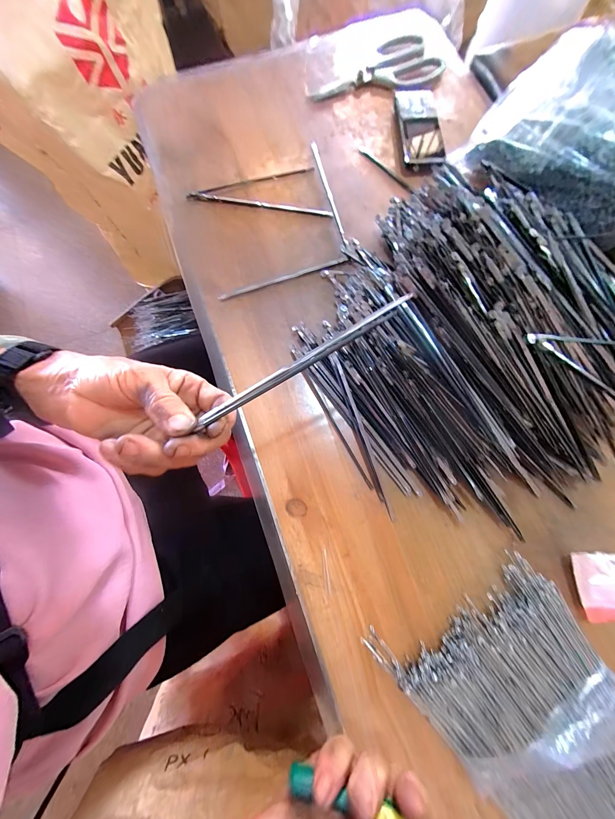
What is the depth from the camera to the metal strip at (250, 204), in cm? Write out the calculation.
Edges: (187, 194), (331, 213)
Actual size across the view ≈ 18.4 cm
Apparent size = √((331 − 187)² + (213 − 194)²) = 145 px
Focal length ≈ 270 px
Depth = focal length × actual size ÷ apparent size = 270 × 18.4 ÷ 145 = 34.3 cm
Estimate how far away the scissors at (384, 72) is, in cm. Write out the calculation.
Edges: (308, 92), (441, 77)
Actual size across the view ≈ 19.0 cm
Apparent size = √((441 − 308)² + (92 − 77)²) = 134 px
Depth = focal length × actual size ÷ apparent size = 270 × 19.0 ÷ 134 = 38.3 cm
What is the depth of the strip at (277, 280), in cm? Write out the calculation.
Edges: (219, 300), (348, 259)
Actual size across the view ≈ 16.0 cm
Apparent size = √((348 − 219)² + (300 − 259)²) = 135 px
Depth = focal length × actual size ÷ apparent size = 270 × 16.0 ÷ 135 = 32.0 cm
